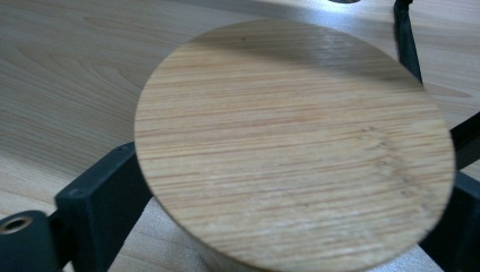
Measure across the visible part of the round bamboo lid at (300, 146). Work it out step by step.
Physical span: about 8.1 cm
Opposite edges: (135, 146), (452, 146)
Span in the image = 452 - 135 = 317 px
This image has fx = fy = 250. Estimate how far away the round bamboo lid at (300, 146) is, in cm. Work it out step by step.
Depth = focal length * physical span / span in the image = 250 * 8.1 / 317 = 6.4 cm
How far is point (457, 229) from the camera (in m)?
0.07
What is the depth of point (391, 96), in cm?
7.3
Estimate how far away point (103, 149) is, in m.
0.17
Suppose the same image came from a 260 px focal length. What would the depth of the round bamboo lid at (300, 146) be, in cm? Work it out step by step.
Depth = focal length * physical span / span in the image = 260 * 8.1 / 317 = 6.6 cm
